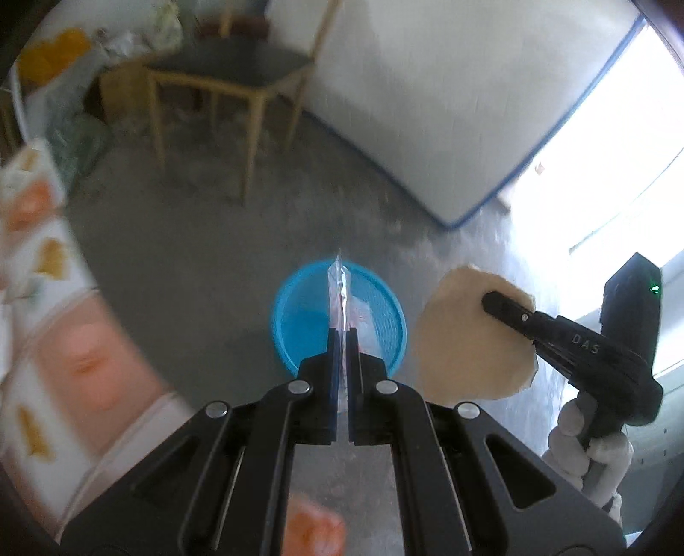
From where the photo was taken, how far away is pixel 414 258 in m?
0.894

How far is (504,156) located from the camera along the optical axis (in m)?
0.728

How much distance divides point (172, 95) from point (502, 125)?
1470 millimetres

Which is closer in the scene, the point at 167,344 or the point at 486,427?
the point at 486,427

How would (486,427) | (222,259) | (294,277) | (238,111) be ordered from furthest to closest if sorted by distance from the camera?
(238,111)
(222,259)
(294,277)
(486,427)

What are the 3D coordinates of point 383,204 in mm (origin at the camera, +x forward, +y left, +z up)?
(967, -153, 259)

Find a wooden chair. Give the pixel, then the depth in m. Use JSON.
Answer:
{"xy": [222, 81], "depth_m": 0.407}

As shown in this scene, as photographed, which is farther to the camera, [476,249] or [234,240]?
[476,249]

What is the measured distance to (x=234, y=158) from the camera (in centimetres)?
83.0

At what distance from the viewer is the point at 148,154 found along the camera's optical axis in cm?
71.1

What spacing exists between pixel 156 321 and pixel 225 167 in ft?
1.861

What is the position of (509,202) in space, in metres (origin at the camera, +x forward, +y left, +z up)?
(1.331, -1.013, 0.424)

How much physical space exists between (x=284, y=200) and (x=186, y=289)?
0.419m

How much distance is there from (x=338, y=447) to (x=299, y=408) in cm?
60.8

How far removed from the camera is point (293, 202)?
0.829 metres

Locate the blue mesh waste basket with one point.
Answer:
(299, 316)

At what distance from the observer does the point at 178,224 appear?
0.653 m

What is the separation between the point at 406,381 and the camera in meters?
0.673

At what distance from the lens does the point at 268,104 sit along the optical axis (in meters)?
1.044
